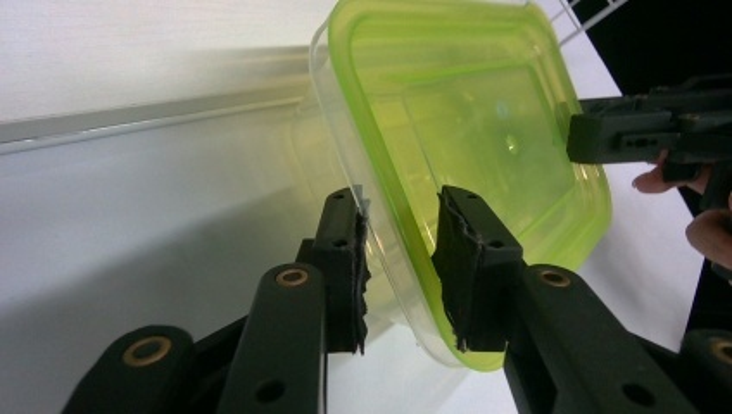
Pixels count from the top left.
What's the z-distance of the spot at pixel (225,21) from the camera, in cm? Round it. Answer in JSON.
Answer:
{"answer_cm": 13}
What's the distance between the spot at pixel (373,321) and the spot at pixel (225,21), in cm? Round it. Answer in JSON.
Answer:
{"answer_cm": 12}
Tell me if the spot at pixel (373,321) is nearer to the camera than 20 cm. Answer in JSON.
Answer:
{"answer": true}
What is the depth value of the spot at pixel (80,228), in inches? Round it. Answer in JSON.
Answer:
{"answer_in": 4}
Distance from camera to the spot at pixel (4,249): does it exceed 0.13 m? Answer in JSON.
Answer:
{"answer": false}
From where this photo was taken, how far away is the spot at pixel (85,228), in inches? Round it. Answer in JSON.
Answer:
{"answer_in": 4}
